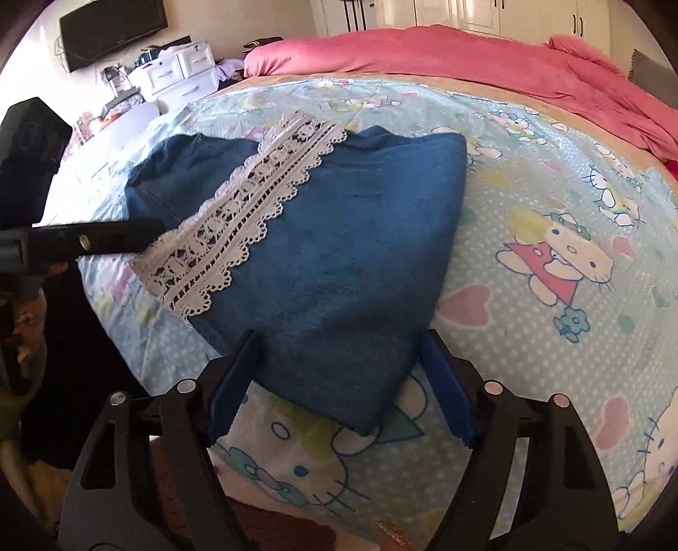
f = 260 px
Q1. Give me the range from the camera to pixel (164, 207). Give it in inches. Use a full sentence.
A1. The estimated depth of pixel (164, 207) from the camera is 7.7 inches.

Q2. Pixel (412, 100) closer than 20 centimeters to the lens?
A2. no

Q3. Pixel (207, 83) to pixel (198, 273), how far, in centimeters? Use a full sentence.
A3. From pixel (207, 83) to pixel (198, 273) it is 184.6 centimeters.

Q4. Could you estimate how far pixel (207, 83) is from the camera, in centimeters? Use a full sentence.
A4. From where the picture was taken, pixel (207, 83) is about 124.7 centimeters away.

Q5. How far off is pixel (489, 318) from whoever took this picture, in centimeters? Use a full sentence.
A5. Pixel (489, 318) has a depth from the camera of 11.1 centimeters.

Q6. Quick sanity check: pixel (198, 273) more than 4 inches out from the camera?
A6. yes

